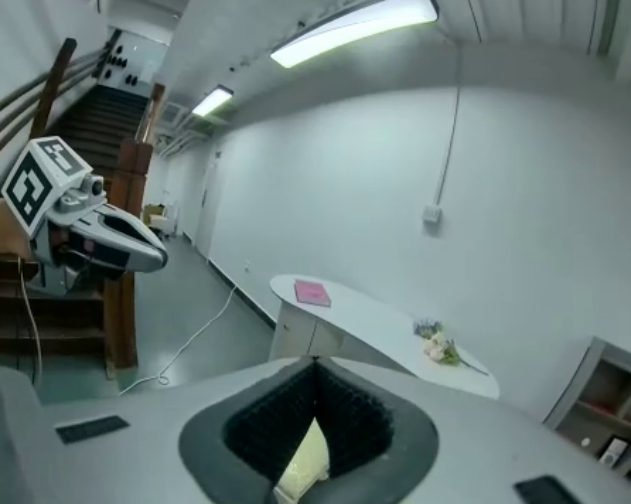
Operator: Guess how far pixel x=347, y=126 is from the lens. I need it in feet.
Robot: In camera coordinates, pixel x=347, y=126 has a depth of 4.9 feet.
Operator: What's the depth of pixel x=519, y=290 in this frame (feet)?
Robot: From the viewpoint of this photo, pixel x=519, y=290 is 2.4 feet away.
Operator: Calculate the distance from pixel x=263, y=315 to pixel x=193, y=221. I need it in feet.
Robot: The Euclidean distance from pixel x=263, y=315 to pixel x=193, y=221 measures 9.9 feet.
Operator: How far is pixel x=410, y=128 from me, looking through this camera (feet)?
Robot: In camera coordinates, pixel x=410, y=128 has a depth of 3.8 feet.
Operator: Of pixel x=487, y=101 and pixel x=171, y=180, which lies nearer to the camera?
Robot: Comparing pixel x=487, y=101 with pixel x=171, y=180, the nearer to the camera is pixel x=487, y=101.
Operator: What distance separates pixel x=263, y=315 from the camera (feet)?
Robot: Pixel x=263, y=315 lies at roughly 6.8 feet from the camera.
